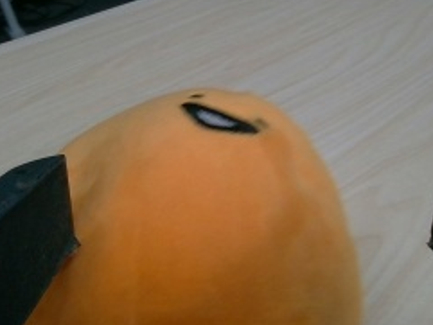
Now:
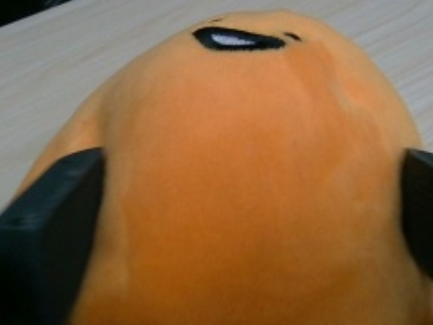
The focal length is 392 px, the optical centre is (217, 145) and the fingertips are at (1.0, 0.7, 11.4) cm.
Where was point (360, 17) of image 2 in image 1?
[285, 71]
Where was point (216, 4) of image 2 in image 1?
[157, 52]
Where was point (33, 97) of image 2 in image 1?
out of view
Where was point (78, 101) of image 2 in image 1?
[28, 146]
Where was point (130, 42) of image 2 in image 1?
[74, 86]
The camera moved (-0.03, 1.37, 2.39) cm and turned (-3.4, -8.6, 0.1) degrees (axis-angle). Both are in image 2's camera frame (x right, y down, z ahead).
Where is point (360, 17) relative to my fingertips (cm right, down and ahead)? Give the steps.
Same point in image 1: (285, 71)
Lens distortion: small
Without the rotation = (285, 71) rotated by (3.4, 8.6, -0.1) degrees = (349, 43)
Disparity in y = 43 - 17 = 26 px
Pixels from centre = 43 - 145 = -102 px
Depth = (focal length * move down - pixels from centre * move ahead) / disparity = (392 * 1.37 - (-102) * 2.39) / 26 = (537.04 - (-243.78)) / 26 = 780.82 / 26 = 30.0 cm
Right of the camera = (x - centre x) * depth / focal length = (360 - 217) * 30.0 / 392 = 10.9 cm
Down from the camera = (y - centre y) * depth / focal length = (17 - 145) * 30.0 / 392 = -9.8 cm
Offset = (right, down, depth) - fingertips = (10.9, -9.8, 30.0) - (1.0, 0.7, 11.4) = (9.9, -10.5, 18.6) cm
Would the fingertips close on that exact spot? no
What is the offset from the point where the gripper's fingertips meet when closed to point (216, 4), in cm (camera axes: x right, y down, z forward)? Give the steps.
Same point in image 1: (157, 52)
Lens distortion: small
Without the rotation = (157, 52) rotated by (3.4, 8.6, -0.1) degrees = (216, 28)
Disparity in y = 28 - 4 = 24 px
Pixels from centre = 28 - 145 = -117 px
Depth = (focal length * move down - pixels from centre * move ahead) / disparity = (392 * 1.37 - (-117) * 2.39) / 24 = (537.04 - (-279.63)) / 24 = 816.67 / 24 = 34.0 cm
Right of the camera = (x - centre x) * depth / focal length = (216 - 217) * 34.0 / 392 = -0.1 cm
Down from the camera = (y - centre y) * depth / focal length = (4 - 145) * 34.0 / 392 = -12.2 cm
Offset = (right, down, depth) - fingertips = (-0.1, -12.2, 34.0) - (1.0, 0.7, 11.4) = (-1.1, -12.9, 22.6) cm
Would the fingertips close on that exact spot? no
